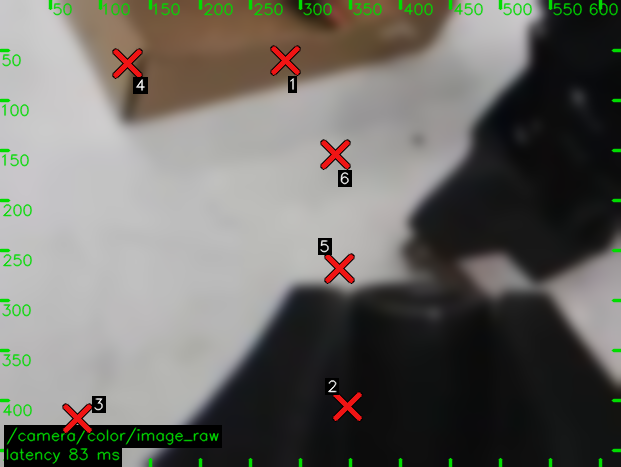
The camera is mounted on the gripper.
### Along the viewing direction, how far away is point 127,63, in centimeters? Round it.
37

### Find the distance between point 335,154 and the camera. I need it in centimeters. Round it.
41

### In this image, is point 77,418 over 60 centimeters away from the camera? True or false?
False

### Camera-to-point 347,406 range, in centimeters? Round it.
11

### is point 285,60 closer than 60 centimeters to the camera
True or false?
True

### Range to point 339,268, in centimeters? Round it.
38

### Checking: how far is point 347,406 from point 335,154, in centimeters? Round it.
30

